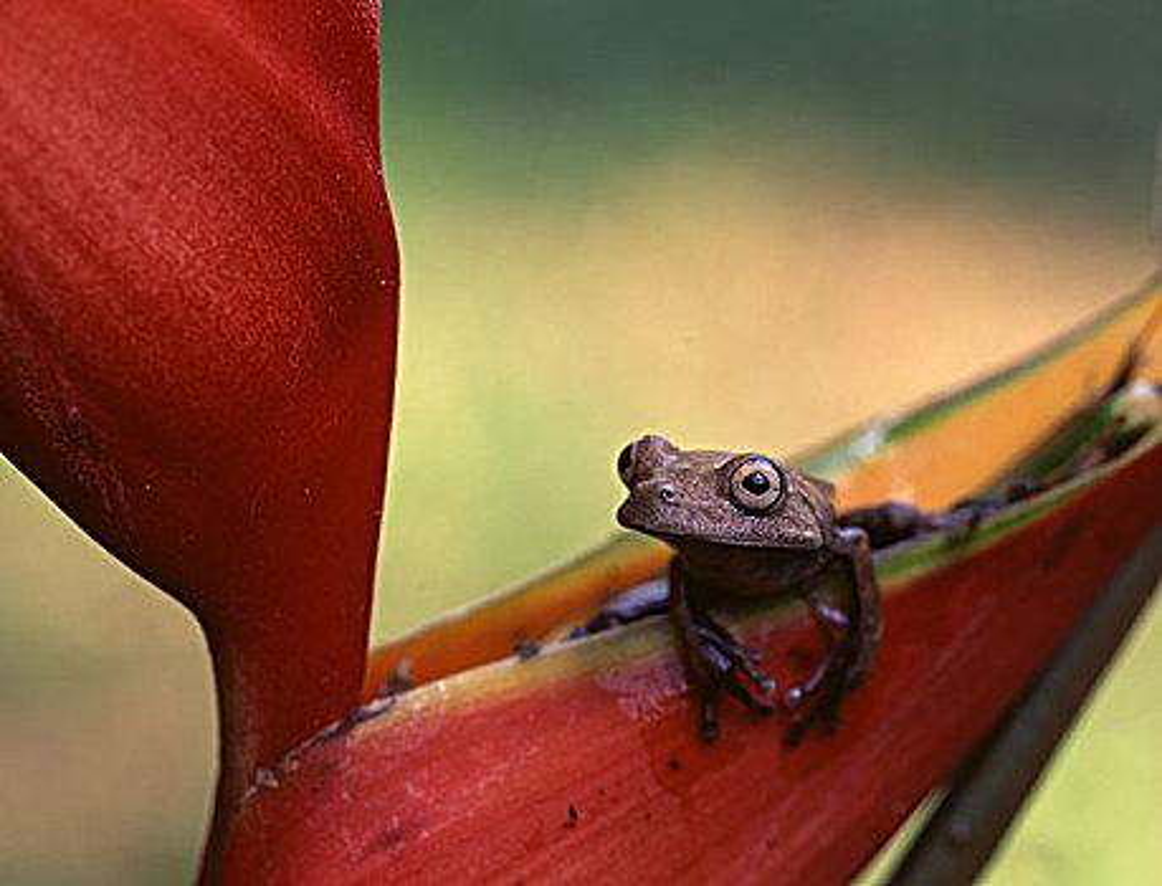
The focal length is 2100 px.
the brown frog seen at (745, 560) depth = 145 mm
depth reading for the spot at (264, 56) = 110 mm
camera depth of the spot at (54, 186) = 105 mm
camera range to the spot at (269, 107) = 110 mm
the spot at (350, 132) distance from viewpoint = 115 mm
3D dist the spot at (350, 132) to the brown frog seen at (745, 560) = 46 mm
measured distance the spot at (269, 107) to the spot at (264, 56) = 3 mm
